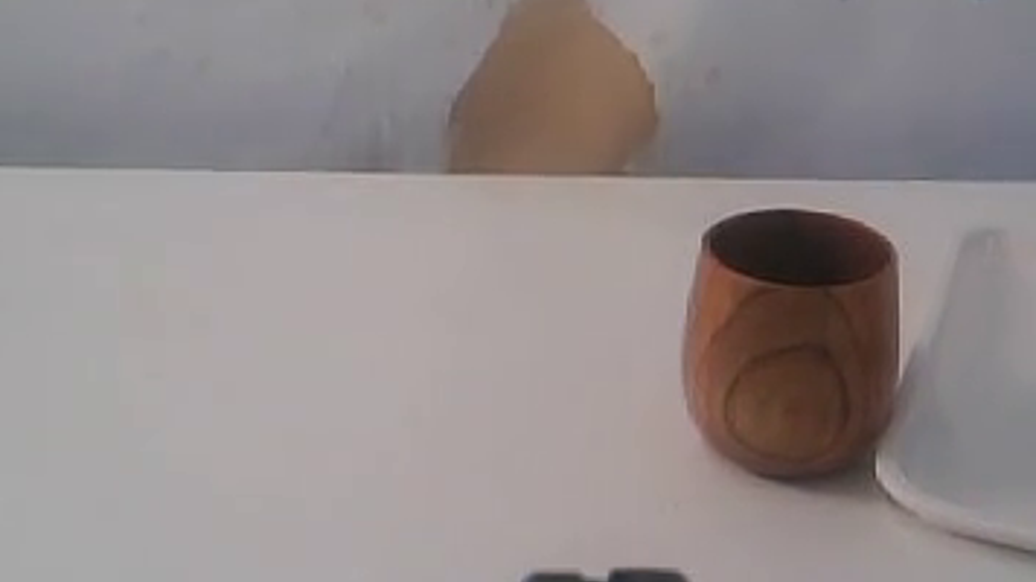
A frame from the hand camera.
Estimate the offset from the camera to the brown wooden cup in centimetres, expressed along x right, y up, z forward. Answer: 5.8, -2.1, 39.9
